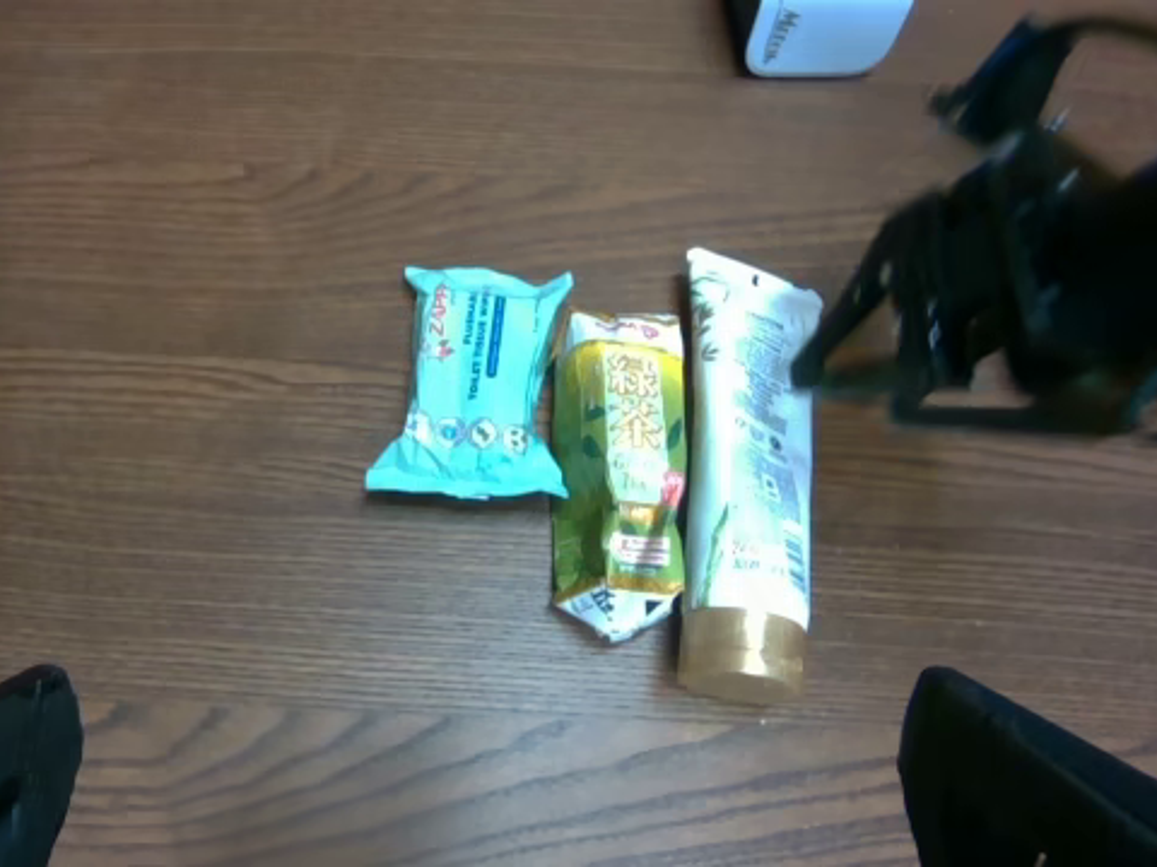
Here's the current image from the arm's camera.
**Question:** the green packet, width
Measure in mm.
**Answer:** 51 millimeters.

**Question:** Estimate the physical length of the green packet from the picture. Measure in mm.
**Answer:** 140 millimeters.

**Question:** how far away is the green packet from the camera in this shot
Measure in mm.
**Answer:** 323 millimeters.

